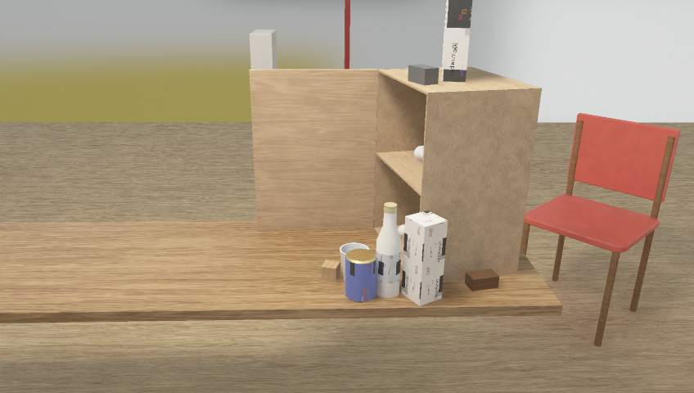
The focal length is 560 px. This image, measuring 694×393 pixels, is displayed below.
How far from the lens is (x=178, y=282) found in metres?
1.40

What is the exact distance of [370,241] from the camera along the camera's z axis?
1.64m

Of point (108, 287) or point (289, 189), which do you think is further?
point (289, 189)

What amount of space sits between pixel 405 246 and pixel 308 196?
1.475 ft

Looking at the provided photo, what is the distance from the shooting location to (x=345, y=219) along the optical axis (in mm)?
1702

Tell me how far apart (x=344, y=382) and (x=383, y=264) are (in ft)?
3.05

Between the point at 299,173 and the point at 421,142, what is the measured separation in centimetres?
37.1

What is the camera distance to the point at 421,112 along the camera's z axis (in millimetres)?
1624

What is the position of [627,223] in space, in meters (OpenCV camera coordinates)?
(1.178, 0.112, 2.337)

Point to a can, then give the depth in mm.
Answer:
[360,275], 1294 mm

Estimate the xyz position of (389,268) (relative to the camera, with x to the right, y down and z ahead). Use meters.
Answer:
(0.100, 0.169, 1.316)

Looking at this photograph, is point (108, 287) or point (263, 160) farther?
point (263, 160)

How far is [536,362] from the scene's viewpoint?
2.19 meters

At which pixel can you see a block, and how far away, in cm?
(331, 270), 140.6 cm

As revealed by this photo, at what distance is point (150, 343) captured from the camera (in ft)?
7.49

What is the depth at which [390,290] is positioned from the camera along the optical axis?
4.389 ft

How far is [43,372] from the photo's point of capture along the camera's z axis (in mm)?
2106

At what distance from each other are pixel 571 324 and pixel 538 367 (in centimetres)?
38.0

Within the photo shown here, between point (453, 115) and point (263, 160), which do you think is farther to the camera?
point (263, 160)
